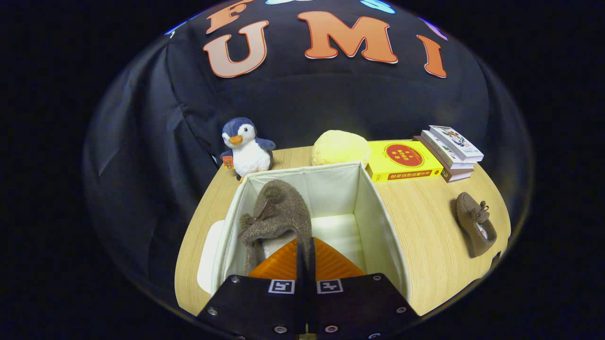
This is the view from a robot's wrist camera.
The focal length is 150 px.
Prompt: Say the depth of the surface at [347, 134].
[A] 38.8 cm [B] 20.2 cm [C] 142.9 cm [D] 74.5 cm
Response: A

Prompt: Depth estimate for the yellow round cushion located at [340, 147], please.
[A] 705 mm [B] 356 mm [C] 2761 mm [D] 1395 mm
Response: B

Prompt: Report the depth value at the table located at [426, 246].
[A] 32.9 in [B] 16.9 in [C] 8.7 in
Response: C

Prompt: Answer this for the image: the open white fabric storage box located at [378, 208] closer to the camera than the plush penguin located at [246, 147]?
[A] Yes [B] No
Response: A

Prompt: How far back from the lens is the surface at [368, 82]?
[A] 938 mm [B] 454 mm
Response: B

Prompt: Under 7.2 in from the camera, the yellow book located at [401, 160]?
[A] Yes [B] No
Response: B

